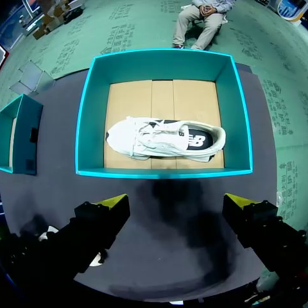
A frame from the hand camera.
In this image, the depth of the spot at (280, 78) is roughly 110 centimetres.
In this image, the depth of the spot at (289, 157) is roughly 102 centimetres.
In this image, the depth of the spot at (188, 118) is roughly 37 centimetres.
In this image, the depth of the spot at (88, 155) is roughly 30 centimetres.
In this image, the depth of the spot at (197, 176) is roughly 23 centimetres.
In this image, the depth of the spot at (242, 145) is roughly 25 centimetres.
